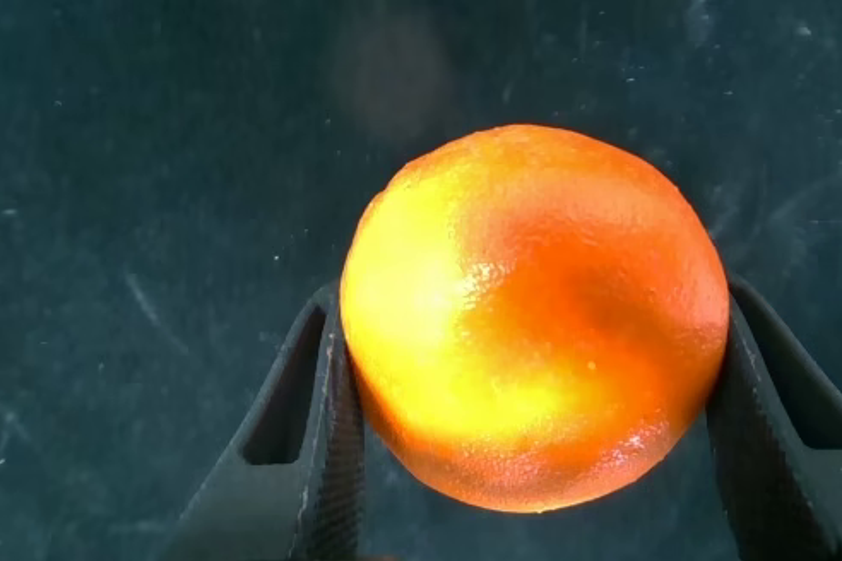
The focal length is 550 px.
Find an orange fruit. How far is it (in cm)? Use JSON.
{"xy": [536, 293], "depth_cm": 8.2}
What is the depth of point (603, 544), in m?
0.194
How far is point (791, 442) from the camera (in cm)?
7.7
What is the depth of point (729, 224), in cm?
18.3
